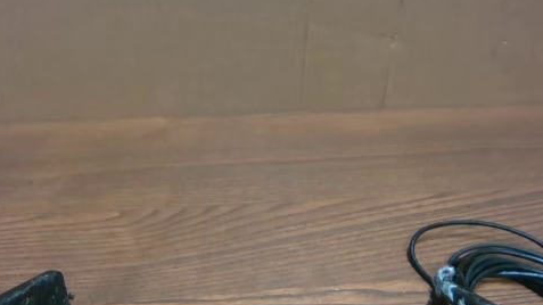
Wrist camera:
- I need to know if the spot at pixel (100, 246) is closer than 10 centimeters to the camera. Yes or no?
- no
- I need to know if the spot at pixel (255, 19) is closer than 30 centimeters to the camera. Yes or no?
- no
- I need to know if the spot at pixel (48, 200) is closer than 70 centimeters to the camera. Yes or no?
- yes
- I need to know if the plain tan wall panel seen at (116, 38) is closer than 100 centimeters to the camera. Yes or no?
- yes
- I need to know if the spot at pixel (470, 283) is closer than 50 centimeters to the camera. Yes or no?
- yes
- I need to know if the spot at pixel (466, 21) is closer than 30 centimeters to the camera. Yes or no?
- no
